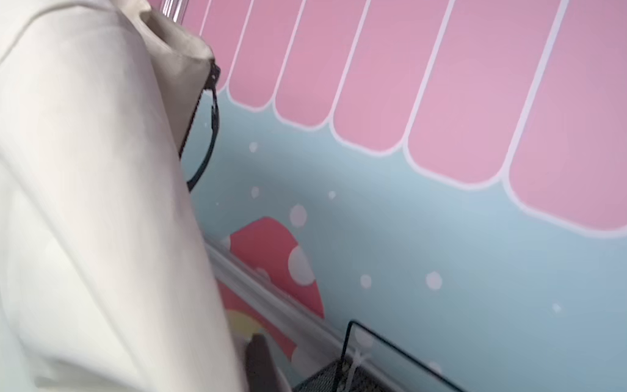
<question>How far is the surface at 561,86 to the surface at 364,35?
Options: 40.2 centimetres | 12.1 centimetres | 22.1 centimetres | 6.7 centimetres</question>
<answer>22.1 centimetres</answer>
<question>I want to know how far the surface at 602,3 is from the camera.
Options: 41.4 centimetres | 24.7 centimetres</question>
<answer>41.4 centimetres</answer>
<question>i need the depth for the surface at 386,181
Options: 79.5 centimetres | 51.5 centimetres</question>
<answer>51.5 centimetres</answer>
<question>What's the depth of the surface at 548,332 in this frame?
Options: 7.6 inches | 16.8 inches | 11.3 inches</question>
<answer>16.8 inches</answer>
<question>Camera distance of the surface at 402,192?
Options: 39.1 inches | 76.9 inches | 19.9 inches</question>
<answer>19.9 inches</answer>
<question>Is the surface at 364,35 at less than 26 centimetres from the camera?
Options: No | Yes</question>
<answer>No</answer>
